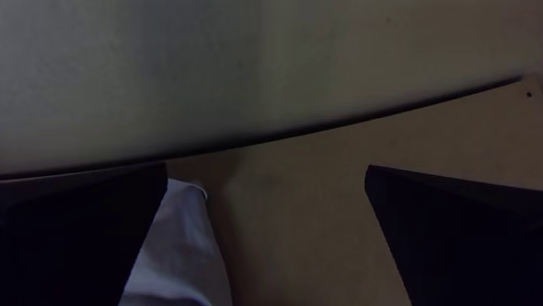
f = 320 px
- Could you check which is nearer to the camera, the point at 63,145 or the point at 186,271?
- It looks like the point at 186,271 is nearer.
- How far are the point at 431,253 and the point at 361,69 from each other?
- Best guess: 19.9cm.
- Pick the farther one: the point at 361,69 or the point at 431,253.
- The point at 361,69 is more distant.
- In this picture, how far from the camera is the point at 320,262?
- The point at 320,262 sits about 24.4cm away.
